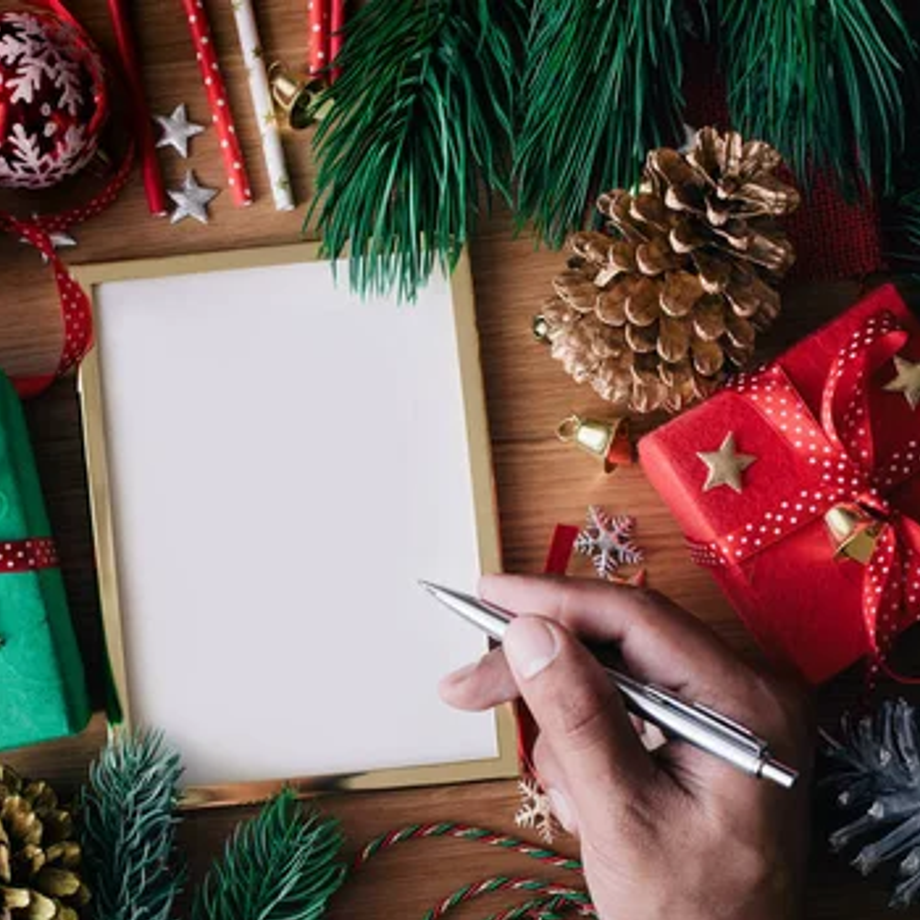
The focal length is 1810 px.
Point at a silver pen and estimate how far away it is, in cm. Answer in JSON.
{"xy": [650, 700], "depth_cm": 57.7}
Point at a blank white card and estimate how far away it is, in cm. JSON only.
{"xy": [290, 516], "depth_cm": 64.6}
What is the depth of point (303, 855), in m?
0.615
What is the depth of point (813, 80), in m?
0.565
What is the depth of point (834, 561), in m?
0.608
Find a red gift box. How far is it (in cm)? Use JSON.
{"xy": [834, 466], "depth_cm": 59.9}
